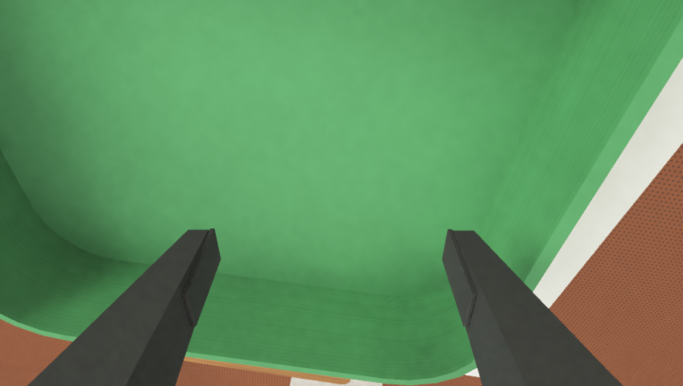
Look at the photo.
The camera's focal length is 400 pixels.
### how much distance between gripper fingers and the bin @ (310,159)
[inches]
around 3.4 in

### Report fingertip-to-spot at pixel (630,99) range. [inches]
around 4.0 in

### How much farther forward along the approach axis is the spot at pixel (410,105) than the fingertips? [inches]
around 2.9 in

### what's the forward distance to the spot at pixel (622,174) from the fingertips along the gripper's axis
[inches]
around 2.8 in

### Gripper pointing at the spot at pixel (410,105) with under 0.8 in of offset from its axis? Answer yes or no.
no

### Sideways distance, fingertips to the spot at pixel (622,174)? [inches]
5.9 in to the right

